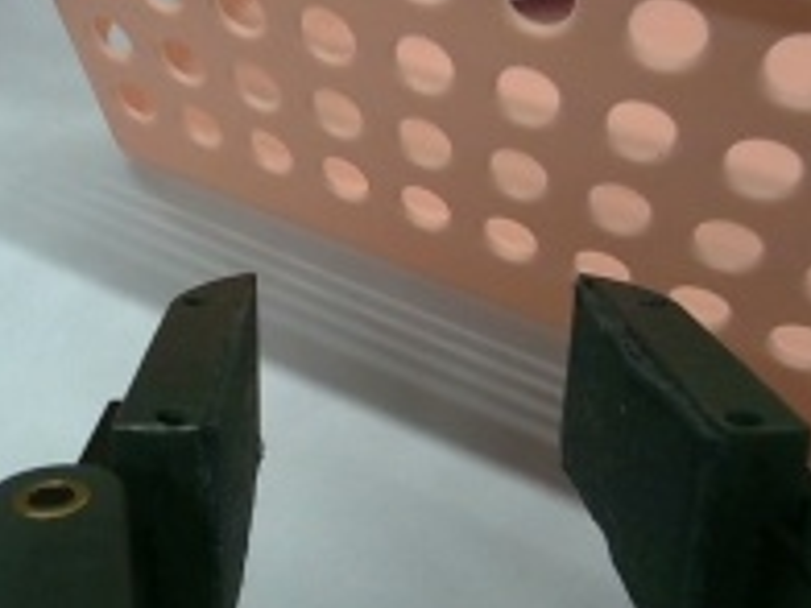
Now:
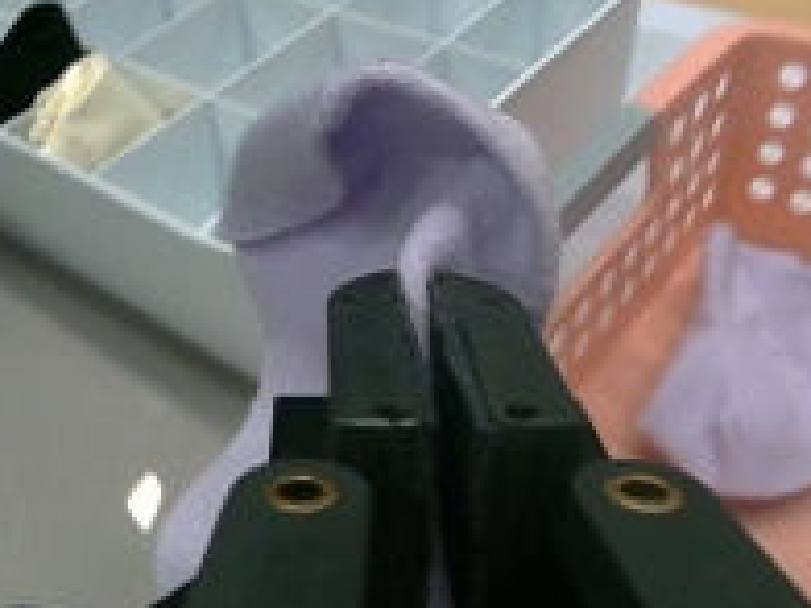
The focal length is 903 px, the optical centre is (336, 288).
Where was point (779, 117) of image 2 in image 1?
out of view
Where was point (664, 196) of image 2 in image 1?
out of view
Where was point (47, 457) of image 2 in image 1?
out of view
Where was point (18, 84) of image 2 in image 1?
out of view
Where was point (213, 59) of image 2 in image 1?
out of view
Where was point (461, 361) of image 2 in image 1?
on the gripper
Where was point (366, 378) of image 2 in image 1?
on the gripper
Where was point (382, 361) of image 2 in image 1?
on the gripper
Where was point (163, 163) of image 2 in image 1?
out of view
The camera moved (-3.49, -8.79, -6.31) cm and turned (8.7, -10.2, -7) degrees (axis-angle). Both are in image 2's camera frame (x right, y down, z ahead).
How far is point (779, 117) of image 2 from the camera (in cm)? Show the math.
Match in image 1: out of view, so can't triangulate
Depth by eye: about 31.2 cm
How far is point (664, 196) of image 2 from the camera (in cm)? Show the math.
Match in image 1: out of view, so can't triangulate
Depth by eye: about 29.8 cm
